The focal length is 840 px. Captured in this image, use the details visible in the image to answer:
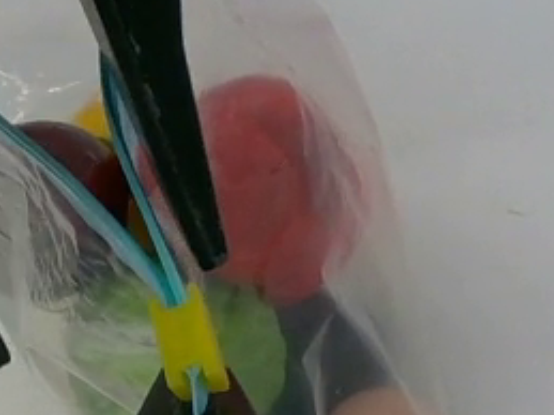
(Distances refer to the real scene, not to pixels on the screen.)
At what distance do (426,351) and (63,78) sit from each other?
244mm

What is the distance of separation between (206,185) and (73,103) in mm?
345

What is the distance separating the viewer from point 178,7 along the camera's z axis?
0.361ft

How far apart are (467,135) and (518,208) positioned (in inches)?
1.94

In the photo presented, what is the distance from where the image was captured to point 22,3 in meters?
0.491

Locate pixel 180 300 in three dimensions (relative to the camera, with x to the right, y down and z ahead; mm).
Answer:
(-15, 15, 130)

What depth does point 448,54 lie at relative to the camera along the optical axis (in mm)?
481

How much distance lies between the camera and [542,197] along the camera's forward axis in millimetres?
430

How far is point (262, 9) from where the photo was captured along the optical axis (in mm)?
494

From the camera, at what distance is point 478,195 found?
429 millimetres

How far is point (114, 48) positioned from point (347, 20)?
0.398 meters

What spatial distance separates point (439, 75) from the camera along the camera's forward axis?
0.472 m

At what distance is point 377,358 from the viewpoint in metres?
0.377

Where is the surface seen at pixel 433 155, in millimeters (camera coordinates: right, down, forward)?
(79, -26, 442)

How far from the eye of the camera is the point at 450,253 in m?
0.410

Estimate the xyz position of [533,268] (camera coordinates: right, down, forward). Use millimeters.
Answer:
(121, 30, 408)
